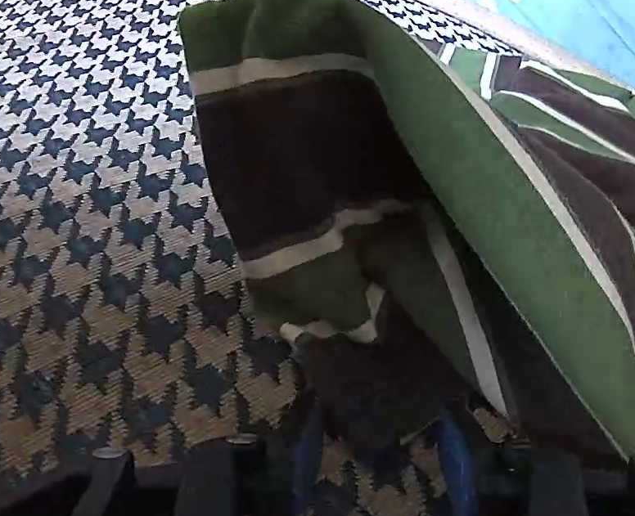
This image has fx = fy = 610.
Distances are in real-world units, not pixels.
I'm wondering how far the spot at (558, 137) is from the spot at (243, 214). Approx. 204 mm.
Determine the distance from the spot at (7, 474) to the spot at (301, 117). Approx. 123 mm.
The spot at (166, 199) is how far from the spot at (22, 48)? Approx. 186 mm.
I'm trying to figure out if the spot at (558, 137) or the spot at (243, 214) is closer to the camera. Which? The spot at (243, 214).
Which one is more in the foreground, the spot at (166, 199) or the spot at (22, 48)? The spot at (166, 199).
Who's farther from the camera here, the spot at (7, 474) or the spot at (301, 117)? The spot at (301, 117).
I'd like the distance from the camera to the spot at (349, 450). Approx. 161 mm.
